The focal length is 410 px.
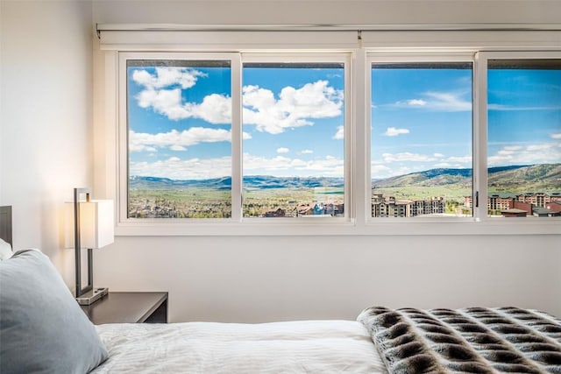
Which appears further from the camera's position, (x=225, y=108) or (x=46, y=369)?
(x=225, y=108)

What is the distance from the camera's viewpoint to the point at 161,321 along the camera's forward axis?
2.49m

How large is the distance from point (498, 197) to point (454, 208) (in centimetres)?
31

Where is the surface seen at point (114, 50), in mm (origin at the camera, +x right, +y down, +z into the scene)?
(-1087, -895, 2693)

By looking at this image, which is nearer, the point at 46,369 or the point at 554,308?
the point at 46,369

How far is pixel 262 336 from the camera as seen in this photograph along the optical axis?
57.0 inches

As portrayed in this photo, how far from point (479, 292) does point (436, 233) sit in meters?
0.49

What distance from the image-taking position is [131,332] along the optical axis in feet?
4.89

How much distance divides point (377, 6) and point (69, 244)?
7.79 feet

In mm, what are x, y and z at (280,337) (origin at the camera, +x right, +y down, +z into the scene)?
(2, 527, 1439)

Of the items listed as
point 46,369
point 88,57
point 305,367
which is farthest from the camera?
point 88,57

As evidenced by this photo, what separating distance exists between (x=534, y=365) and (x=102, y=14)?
2.93 meters

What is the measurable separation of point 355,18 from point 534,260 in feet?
6.55

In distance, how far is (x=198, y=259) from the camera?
2.72 meters

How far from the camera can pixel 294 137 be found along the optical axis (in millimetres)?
2807

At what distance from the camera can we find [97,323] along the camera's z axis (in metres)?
1.94

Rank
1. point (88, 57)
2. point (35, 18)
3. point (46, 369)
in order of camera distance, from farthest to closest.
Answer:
point (88, 57) → point (35, 18) → point (46, 369)

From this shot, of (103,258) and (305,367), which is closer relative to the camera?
(305,367)

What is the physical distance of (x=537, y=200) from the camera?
111 inches

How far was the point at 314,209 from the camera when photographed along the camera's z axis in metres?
2.83

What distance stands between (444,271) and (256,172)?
4.65 feet

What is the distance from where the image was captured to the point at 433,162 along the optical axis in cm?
282

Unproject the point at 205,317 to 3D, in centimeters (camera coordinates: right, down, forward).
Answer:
(-49, 86, 271)
